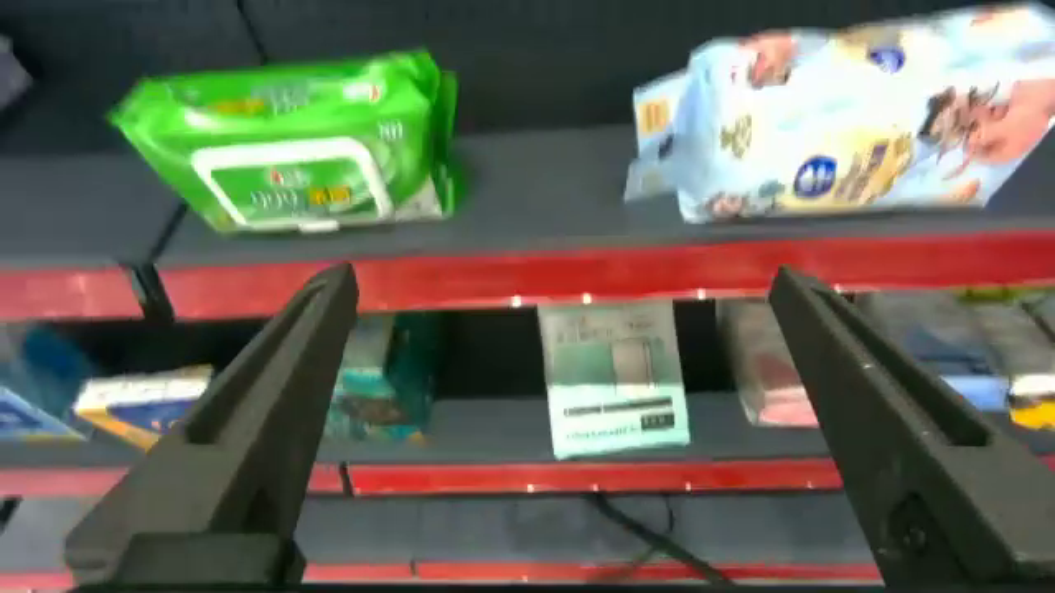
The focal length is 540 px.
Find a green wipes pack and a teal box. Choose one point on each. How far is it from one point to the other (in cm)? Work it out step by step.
Green wipes pack: at (290, 147), depth ≈ 33.3 cm
Teal box: at (383, 389), depth ≈ 59.6 cm
Gap in the image plane ≈ 19.0 cm
Depth gap = 59.6 - 33.3 = 26.3 cm
Distance = √(gap in the image plane² + depth gap²) = √(19.0² + 26.3²) = 32.4 cm
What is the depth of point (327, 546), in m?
0.940
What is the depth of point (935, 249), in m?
0.362
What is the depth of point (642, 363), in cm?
67.7
